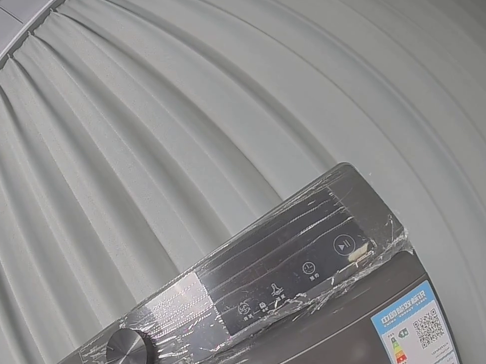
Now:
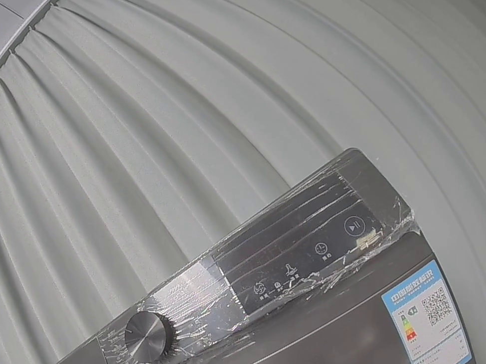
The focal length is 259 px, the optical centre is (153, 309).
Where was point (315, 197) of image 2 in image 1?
[304, 214]
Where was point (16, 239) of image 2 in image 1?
[7, 246]
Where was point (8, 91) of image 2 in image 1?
[5, 95]
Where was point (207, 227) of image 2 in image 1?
[198, 238]
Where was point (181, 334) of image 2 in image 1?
[163, 353]
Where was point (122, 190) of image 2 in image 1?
[114, 199]
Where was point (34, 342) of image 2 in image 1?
[23, 350]
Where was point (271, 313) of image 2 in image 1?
[255, 335]
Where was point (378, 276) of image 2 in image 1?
[369, 295]
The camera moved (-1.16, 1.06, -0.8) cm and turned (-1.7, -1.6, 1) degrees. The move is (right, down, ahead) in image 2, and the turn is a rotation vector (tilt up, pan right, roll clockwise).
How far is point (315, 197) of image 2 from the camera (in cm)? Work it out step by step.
Match in image 1: (304, 214)
Lens distortion: too large to triangulate
Depth by eye ≈ 20.7 cm
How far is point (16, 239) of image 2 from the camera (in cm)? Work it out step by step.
Match in image 1: (7, 246)
Lens distortion: too large to triangulate
Depth by eye ≈ 116.7 cm
